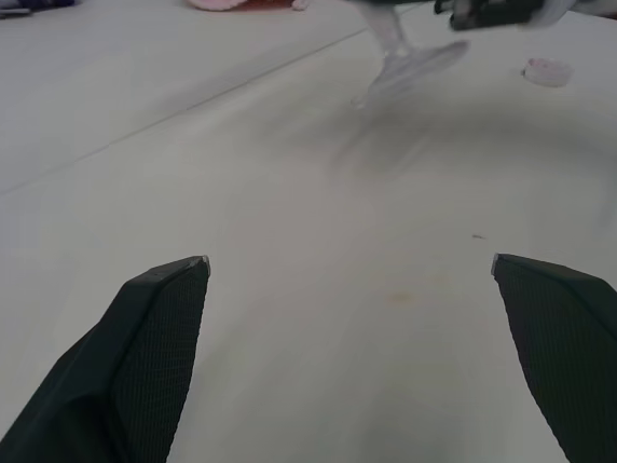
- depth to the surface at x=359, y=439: 14.4 centimetres.
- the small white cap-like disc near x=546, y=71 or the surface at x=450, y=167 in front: The surface at x=450, y=167.
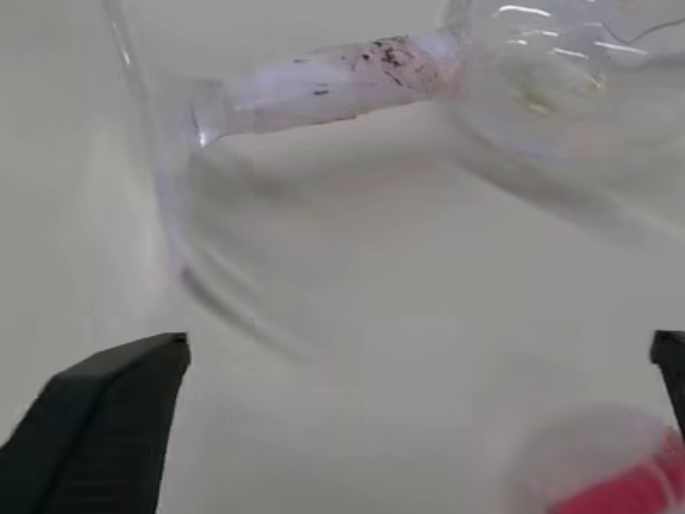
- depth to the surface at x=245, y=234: 18.1 centimetres.
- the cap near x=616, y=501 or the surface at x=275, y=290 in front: The cap near x=616, y=501.
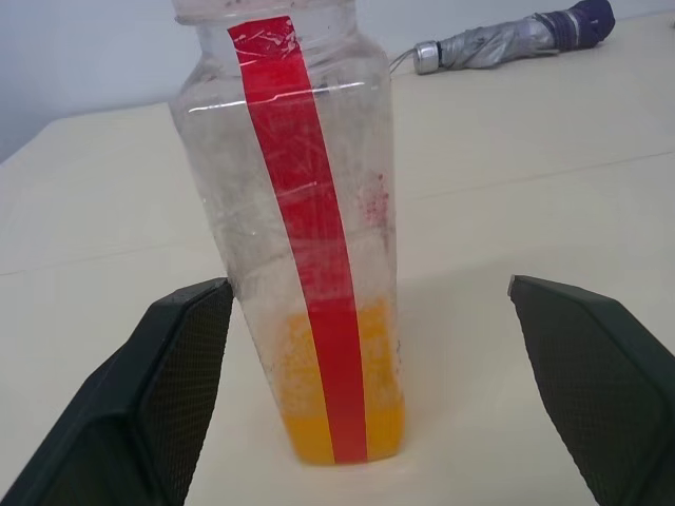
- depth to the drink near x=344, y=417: 13.2 centimetres.
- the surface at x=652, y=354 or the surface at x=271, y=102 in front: The surface at x=652, y=354.
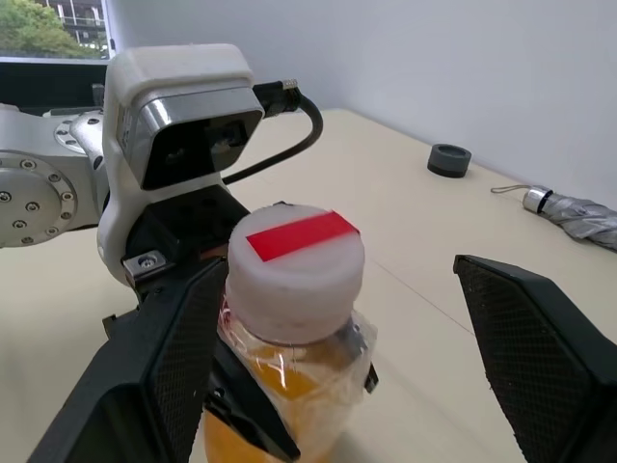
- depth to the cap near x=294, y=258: 10.9 centimetres.
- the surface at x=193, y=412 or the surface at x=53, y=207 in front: The surface at x=193, y=412.
